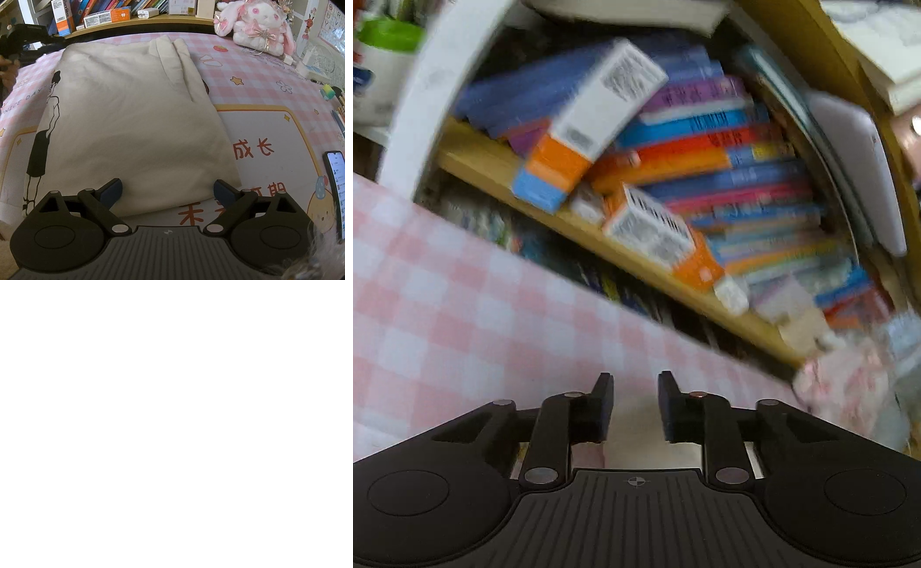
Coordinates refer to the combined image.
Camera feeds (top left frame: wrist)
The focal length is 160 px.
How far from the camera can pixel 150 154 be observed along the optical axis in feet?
0.509

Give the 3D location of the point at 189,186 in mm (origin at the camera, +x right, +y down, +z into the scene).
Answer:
(21, 39, 144)

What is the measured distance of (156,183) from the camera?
0.145m

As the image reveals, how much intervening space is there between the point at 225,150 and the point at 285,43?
0.421 metres

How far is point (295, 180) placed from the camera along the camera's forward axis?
15.6 cm

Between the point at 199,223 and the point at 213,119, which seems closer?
the point at 199,223

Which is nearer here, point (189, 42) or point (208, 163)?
point (208, 163)

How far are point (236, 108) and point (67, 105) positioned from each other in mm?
245

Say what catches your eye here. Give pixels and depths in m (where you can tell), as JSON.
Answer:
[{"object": "phone", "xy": [336, 189]}, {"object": "pink checked tablecloth", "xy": [248, 71], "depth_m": 0.277}, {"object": "plush rabbit", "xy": [256, 26], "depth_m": 0.281}, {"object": "cream T-shirt", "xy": [134, 121], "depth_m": 0.177}]

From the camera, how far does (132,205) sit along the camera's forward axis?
0.137 m

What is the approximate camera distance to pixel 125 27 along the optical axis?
1.285 ft

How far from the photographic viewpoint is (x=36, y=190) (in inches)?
5.56

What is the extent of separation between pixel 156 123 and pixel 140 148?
0.109ft

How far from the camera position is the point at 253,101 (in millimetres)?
228

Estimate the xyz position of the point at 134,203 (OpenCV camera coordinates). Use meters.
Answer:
(-0.030, 0.054, 0.137)

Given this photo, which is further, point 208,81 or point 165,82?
point 208,81

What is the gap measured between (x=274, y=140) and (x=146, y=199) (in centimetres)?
18.5

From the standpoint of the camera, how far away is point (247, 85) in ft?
0.819
